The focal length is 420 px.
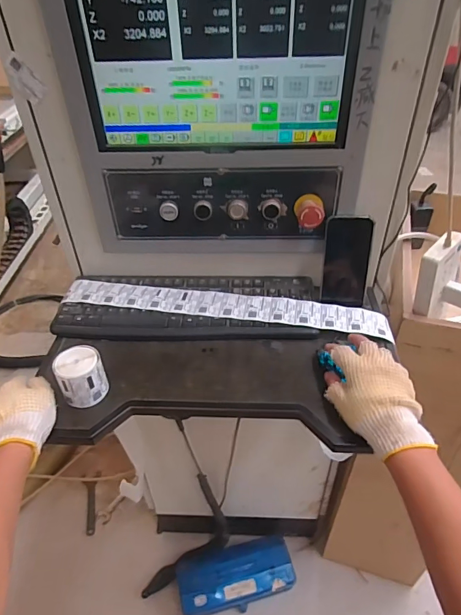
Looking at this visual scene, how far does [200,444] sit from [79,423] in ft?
2.055

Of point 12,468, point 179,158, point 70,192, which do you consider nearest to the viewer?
point 12,468

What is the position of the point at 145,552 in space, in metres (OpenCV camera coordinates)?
(-0.294, 0.849, 1.450)

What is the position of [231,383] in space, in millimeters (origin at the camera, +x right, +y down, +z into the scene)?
(2, 110, 609)

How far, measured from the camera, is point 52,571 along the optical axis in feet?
4.654

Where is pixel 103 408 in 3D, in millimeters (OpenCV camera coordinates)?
(-175, 140, 580)

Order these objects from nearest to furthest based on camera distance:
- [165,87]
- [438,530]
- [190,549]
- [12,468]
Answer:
[438,530], [12,468], [165,87], [190,549]

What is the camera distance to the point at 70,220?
720 mm

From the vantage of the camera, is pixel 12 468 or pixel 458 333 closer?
pixel 12 468

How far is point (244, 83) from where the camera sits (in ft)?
1.826

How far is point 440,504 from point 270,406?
0.753 feet

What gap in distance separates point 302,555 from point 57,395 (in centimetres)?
121.6

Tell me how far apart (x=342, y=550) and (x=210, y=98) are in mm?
1417

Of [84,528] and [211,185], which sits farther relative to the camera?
[84,528]

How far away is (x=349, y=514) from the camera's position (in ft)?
4.523

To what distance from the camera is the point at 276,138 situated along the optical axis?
60.1 cm

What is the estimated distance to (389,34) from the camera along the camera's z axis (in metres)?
0.508

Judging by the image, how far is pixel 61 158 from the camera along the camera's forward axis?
0.650 meters

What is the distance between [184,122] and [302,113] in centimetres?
16.6

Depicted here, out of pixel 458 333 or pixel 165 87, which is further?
pixel 458 333

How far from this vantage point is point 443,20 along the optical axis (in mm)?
507

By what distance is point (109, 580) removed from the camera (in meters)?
1.393

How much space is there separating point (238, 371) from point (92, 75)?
1.491 feet
